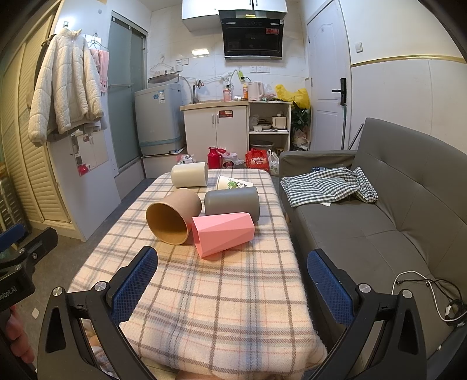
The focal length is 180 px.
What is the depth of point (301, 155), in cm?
103.6
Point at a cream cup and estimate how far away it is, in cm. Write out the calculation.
Location: (190, 174)
Edges: (170, 176), (208, 173)
Size in pixels = sqrt((208 - 170)^2 + (176 - 173)^2) = 38 px
Real size ≈ 11.0 cm
Depth = focal length * real size / size in pixels = 180 * 11.0 / 38 = 52.1 cm
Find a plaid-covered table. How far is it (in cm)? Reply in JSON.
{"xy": [222, 292], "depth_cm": 22.3}
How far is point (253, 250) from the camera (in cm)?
29.5
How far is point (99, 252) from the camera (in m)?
0.276
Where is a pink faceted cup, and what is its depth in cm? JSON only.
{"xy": [223, 234], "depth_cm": 26.9}
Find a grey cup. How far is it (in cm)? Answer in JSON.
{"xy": [232, 203], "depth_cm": 33.0}
